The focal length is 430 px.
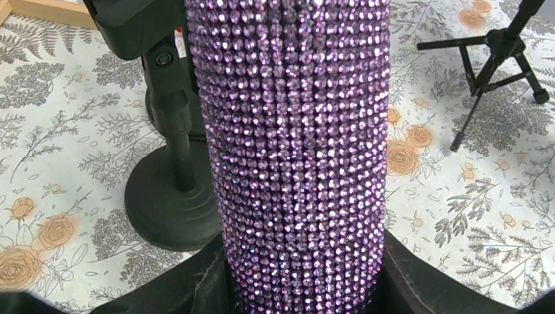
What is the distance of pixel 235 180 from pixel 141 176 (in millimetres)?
330

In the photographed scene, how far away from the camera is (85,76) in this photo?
1.564ft

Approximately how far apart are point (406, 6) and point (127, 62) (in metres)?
0.375

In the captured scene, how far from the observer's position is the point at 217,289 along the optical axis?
8.6 centimetres

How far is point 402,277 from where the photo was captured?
0.089 m

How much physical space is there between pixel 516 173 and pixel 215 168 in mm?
453

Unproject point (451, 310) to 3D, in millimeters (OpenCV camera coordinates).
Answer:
(29, 25, 67)

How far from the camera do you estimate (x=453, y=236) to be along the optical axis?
40.4 centimetres

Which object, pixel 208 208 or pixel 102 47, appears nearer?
pixel 208 208

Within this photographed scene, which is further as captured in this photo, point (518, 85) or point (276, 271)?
point (518, 85)

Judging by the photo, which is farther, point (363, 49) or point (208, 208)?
point (208, 208)

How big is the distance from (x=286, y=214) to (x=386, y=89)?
0.032 meters

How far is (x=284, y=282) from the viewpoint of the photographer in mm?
89

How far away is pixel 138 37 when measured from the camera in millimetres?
222

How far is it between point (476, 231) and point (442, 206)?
4.1 centimetres

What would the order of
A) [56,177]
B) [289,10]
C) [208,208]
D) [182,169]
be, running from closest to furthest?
[289,10] < [182,169] < [208,208] < [56,177]

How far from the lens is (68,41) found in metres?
0.502

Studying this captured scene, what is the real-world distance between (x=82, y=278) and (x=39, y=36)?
0.291 m

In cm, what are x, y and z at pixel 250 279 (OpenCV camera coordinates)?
(-0.6, 2.7, 9.3)

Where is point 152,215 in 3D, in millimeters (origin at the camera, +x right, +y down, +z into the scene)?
(-106, 51, 377)

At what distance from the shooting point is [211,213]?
383 millimetres

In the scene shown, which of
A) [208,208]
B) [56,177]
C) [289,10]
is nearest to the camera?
[289,10]

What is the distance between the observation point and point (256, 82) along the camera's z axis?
0.250 feet
